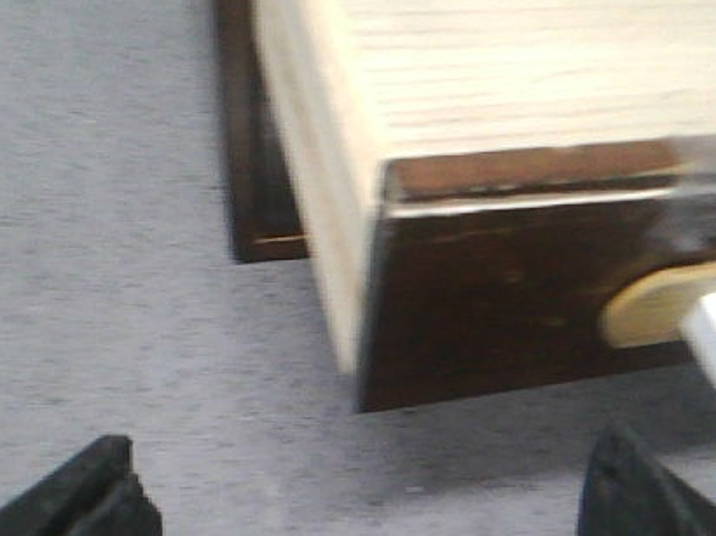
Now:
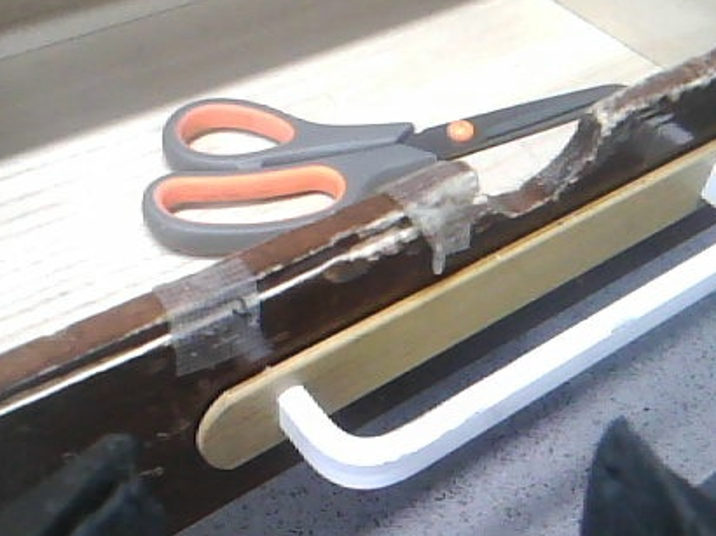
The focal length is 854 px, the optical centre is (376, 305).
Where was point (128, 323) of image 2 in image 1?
[635, 163]
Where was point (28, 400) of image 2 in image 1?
[529, 205]
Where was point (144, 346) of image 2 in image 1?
[644, 192]
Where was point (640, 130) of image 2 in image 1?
out of view
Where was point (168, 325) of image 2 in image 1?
[673, 179]
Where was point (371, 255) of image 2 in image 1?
out of view
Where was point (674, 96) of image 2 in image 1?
out of view
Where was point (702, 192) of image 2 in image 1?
out of view
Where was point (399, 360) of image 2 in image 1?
out of view
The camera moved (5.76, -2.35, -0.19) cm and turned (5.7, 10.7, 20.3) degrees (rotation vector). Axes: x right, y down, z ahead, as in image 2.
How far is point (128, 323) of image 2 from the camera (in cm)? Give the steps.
Match in image 1: (635, 163)
Lens distortion: small
Corrected for the turn = (635, 163) rotated by (-5.7, -10.7, -20.3) degrees = (422, 201)
Parallax in x = 422 - 128 = 294 px
Pixels from centre = 422 - 376 = 46 px
Depth = (focal length * move right - pixels from centre * move ahead) / parallax = (854 * 5.76 - 46 * (-0.19)) / 294 = (4919.04 - (-8.74)) / 294 = 4927.78 / 294 = 16.8 cm
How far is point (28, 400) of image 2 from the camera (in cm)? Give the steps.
Match in image 1: (529, 205)
Lens distortion: small
Corrected for the turn = (529, 205) rotated by (-5.7, -10.7, -20.3) degrees = (342, 272)
Parallax in x = 342 - 28 = 314 px
Pixels from centre = 342 - 376 = -34 px
Depth = (focal length * move right - pixels from centre * move ahead) / parallax = (854 * 5.76 - (-34) * (-0.19)) / 314 = (4919.04 - 6.46) / 314 = 4912.58 / 314 = 15.6 cm
